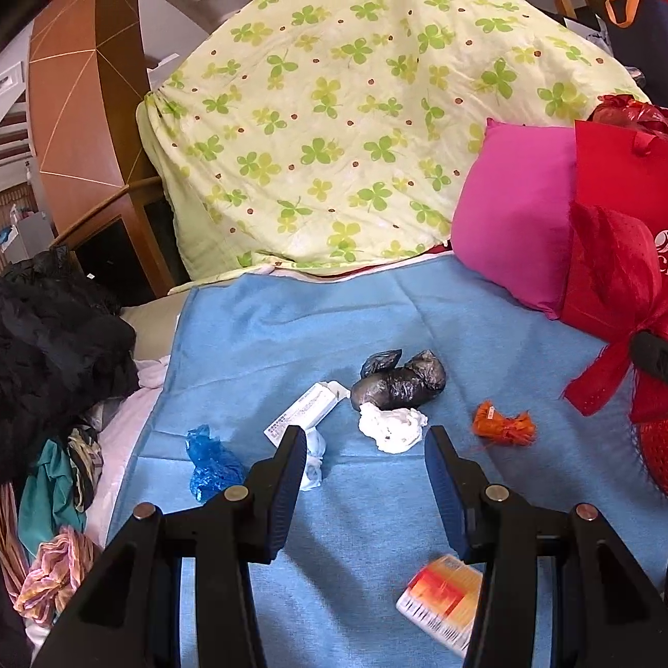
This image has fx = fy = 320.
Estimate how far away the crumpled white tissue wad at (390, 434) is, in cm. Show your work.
Real span ~ 4.8 cm
Edges: (388, 453), (394, 409)
Span in pixels = sqrt((394 - 388)**2 + (453 - 409)**2) = 44 px
Depth = focal length * real span / span in pixels = 320 * 4.8 / 44 = 34.9 cm
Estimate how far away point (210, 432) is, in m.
0.428
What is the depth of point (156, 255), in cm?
80.9
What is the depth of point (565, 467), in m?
0.264
